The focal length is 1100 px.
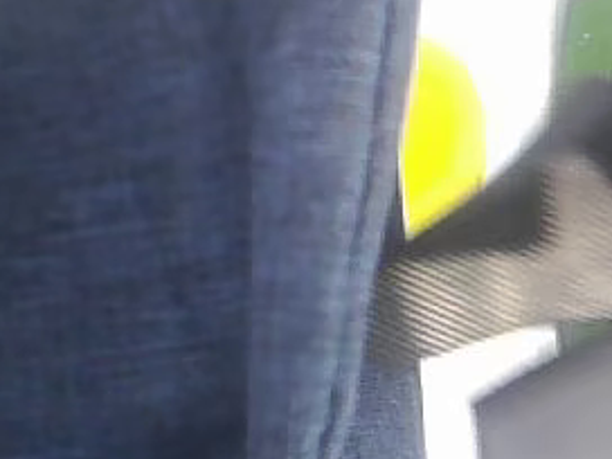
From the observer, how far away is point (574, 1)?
402 millimetres

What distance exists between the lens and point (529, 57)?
0.397 m

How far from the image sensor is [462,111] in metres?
0.334

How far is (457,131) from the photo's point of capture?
1.085 ft
